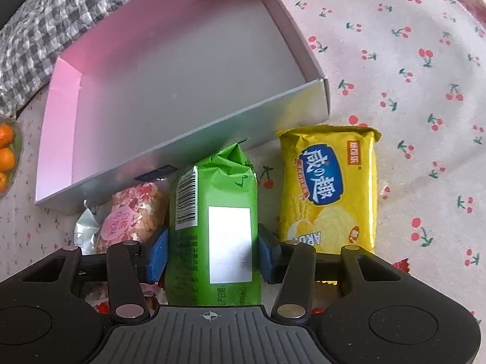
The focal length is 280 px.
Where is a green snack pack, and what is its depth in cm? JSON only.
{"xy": [213, 203], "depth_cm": 11.6}
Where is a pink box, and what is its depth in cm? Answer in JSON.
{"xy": [205, 63], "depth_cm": 23.0}
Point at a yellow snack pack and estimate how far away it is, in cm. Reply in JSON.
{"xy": [328, 209], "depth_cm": 13.0}
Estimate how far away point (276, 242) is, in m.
0.105
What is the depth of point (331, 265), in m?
0.084
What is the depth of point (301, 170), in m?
0.142
